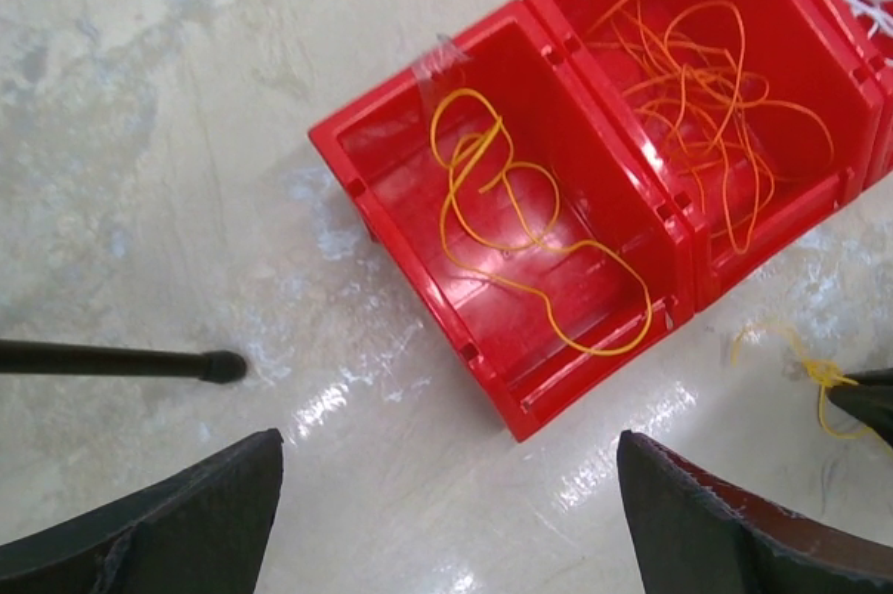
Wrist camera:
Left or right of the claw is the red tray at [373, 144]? Left
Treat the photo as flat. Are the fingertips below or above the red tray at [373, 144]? Below
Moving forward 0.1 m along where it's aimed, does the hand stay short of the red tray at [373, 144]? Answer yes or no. Yes
